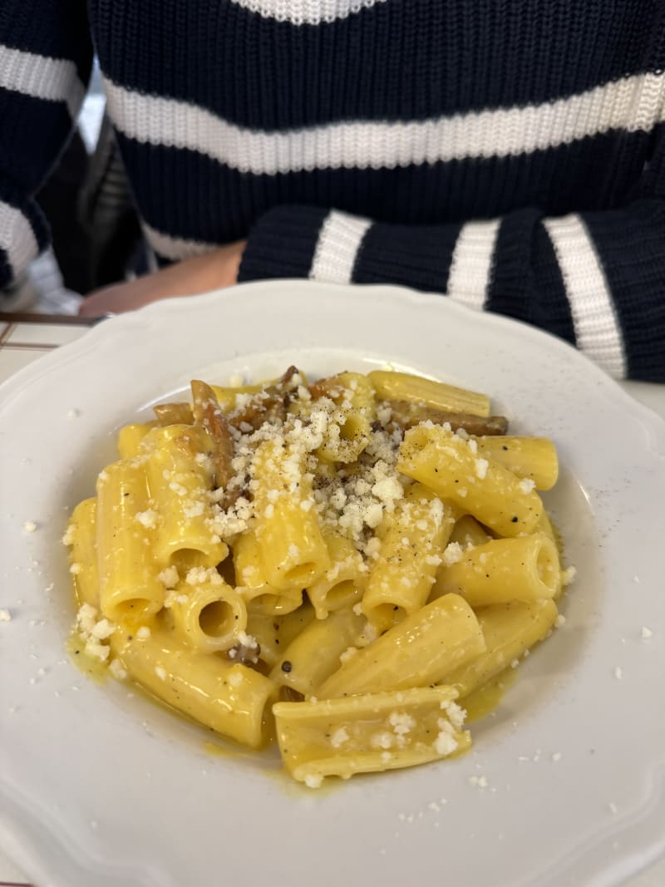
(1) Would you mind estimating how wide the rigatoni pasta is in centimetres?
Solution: About 14.1 cm.
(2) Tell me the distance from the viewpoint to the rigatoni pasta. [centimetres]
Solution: About 30.0 cm.
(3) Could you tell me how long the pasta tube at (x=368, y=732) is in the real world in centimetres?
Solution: About 4.8 cm.
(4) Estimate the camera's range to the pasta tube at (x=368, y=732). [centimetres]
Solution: About 27.8 cm.
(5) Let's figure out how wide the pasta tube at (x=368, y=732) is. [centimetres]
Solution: About 2.0 cm.
